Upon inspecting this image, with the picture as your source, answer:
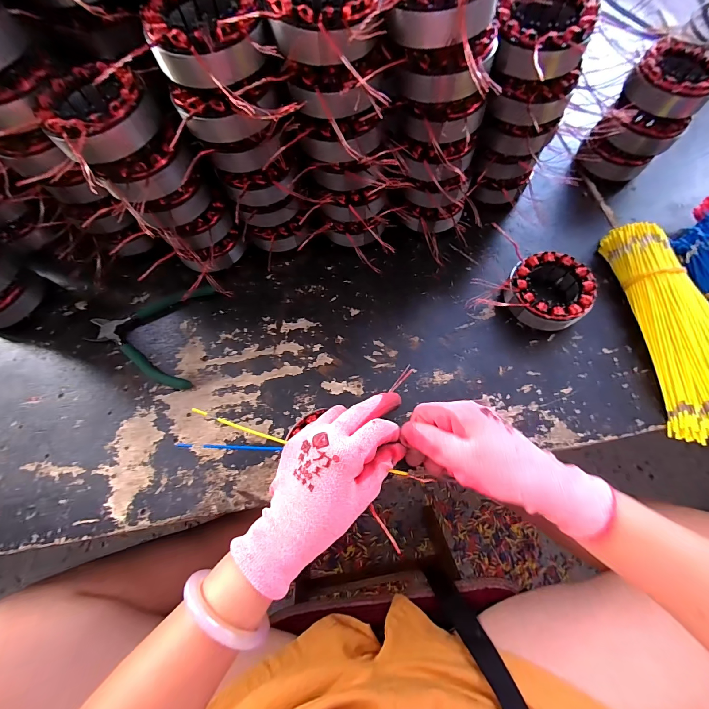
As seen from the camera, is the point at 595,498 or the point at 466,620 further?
the point at 466,620

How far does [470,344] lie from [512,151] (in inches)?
8.81

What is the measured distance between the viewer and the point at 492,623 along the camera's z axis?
1.244ft

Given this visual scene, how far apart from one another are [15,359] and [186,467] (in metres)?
0.26

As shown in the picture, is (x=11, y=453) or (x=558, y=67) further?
(x=11, y=453)

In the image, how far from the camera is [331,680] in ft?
1.10

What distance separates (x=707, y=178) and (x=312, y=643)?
2.685 feet

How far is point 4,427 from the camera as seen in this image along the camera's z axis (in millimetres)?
347

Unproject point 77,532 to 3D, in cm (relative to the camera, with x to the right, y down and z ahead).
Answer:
(-26.4, 16.9, 30.2)

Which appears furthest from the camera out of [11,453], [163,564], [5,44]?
[163,564]

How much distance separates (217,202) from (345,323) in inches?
7.92

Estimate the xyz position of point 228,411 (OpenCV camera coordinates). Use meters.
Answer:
(-0.137, 0.062, 0.345)

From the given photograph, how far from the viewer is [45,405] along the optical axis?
0.35 metres

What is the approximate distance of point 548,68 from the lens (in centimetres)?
29.9

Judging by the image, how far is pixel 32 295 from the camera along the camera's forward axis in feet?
1.26

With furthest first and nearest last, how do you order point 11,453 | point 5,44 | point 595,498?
point 11,453 > point 5,44 > point 595,498

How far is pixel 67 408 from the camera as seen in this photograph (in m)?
0.35

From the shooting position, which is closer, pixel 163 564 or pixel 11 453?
pixel 11 453

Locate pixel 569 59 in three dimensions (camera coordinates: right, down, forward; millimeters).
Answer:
(195, -267, 288)

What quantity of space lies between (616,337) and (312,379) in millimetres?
351

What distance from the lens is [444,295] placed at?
0.39 meters

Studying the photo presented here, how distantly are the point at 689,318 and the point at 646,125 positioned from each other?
0.23 meters

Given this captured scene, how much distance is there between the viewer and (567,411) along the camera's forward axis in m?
0.33
